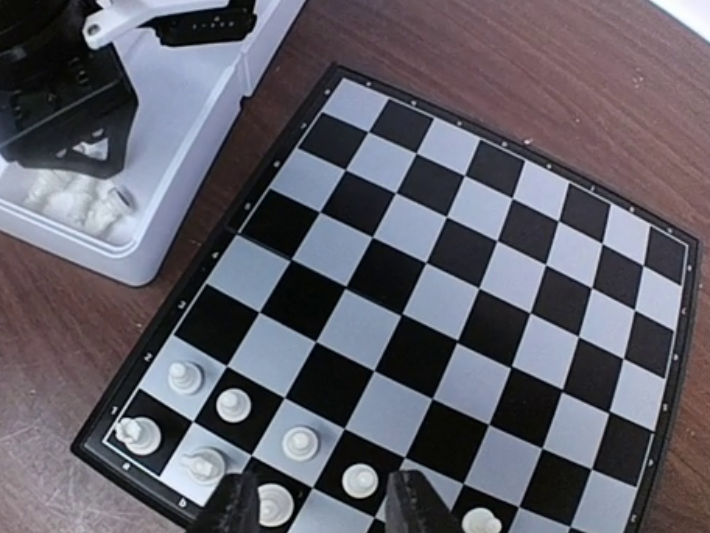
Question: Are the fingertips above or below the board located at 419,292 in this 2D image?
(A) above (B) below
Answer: B

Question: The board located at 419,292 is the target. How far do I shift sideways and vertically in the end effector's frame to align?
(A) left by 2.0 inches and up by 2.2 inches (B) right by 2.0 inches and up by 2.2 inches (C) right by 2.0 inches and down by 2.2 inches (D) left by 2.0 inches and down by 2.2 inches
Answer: C

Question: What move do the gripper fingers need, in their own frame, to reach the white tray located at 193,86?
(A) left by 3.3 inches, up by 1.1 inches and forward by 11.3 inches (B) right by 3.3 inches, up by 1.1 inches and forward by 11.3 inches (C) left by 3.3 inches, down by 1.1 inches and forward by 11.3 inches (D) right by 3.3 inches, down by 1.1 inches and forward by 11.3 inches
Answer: A

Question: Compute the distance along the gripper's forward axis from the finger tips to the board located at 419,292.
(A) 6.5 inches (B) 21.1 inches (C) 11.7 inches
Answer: A

